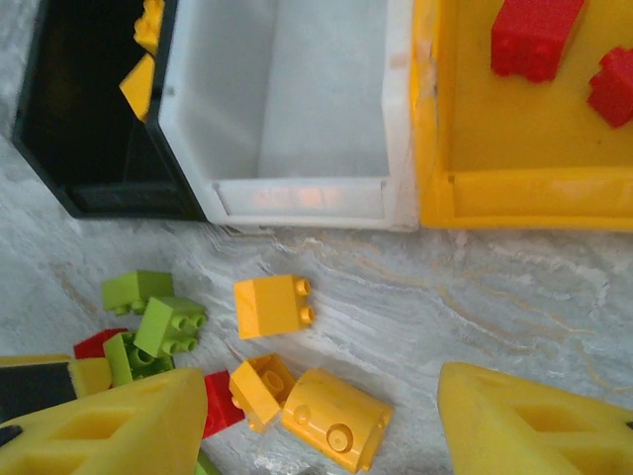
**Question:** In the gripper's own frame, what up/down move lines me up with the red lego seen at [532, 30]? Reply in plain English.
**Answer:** The TCP, moving up or down in the gripper's frame to center on the red lego seen at [532, 30], needs to go 8.3 centimeters up.

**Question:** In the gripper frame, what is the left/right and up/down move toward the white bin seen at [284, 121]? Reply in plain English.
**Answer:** Go 2.2 centimeters to the left and 3.3 centimeters up.

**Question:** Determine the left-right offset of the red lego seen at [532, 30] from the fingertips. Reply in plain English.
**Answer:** Approximately 9.5 centimeters to the right.

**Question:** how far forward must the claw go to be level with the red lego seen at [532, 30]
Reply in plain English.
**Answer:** 12.3 centimeters.

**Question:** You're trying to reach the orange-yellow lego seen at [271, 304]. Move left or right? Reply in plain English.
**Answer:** Left, no doubt.

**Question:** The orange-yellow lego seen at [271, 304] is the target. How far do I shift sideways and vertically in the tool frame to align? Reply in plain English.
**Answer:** In the gripper frame, pointing the fingers straight at the orange-yellow lego seen at [271, 304] calls for a shift of 2.6 centimeters to the left and 5.0 centimeters down.

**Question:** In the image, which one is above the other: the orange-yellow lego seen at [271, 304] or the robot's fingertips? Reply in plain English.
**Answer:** In the image, the orange-yellow lego seen at [271, 304] is above the robot's fingertips.

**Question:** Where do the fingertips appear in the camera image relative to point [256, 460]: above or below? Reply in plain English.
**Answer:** The fingertips appear above point [256, 460] in the camera image.

